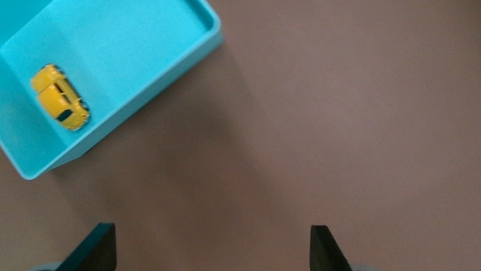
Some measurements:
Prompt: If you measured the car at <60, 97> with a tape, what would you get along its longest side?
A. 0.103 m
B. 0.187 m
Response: A

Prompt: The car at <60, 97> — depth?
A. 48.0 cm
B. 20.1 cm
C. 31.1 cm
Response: A

